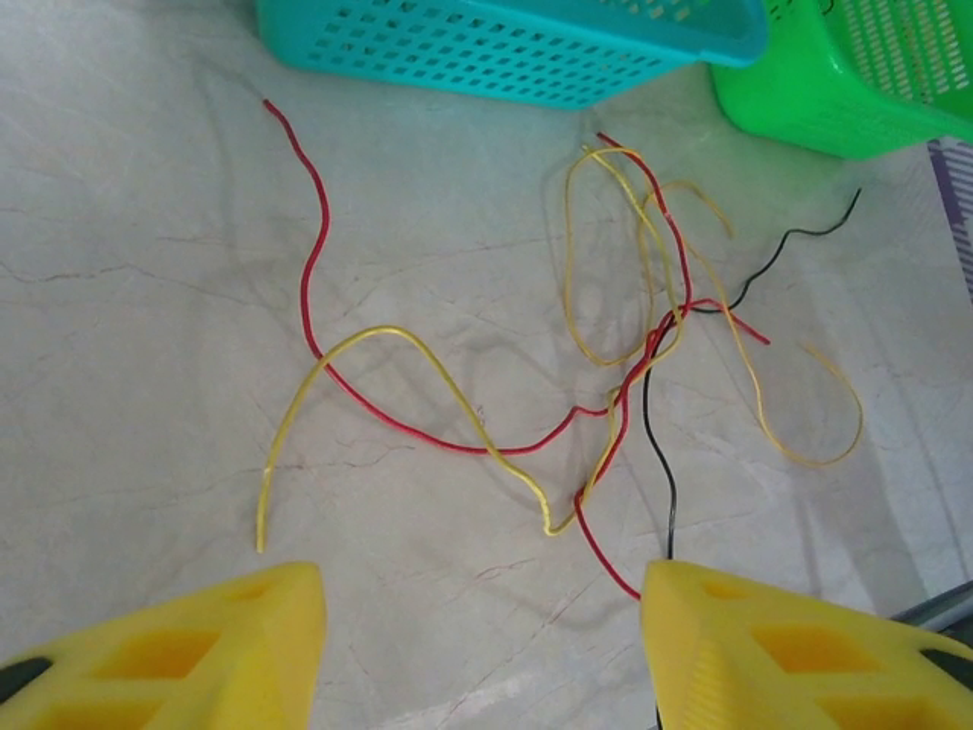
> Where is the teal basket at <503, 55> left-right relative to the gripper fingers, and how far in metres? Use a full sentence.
Seen from the wrist camera, the teal basket at <503, 55> is offset from the fingertips by 0.012 m right.
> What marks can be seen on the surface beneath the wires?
The pale grey surface has thin, irregular vein-like lines, like marble.
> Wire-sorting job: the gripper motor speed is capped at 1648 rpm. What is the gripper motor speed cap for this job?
1648 rpm
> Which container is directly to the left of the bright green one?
The teal plastic basket
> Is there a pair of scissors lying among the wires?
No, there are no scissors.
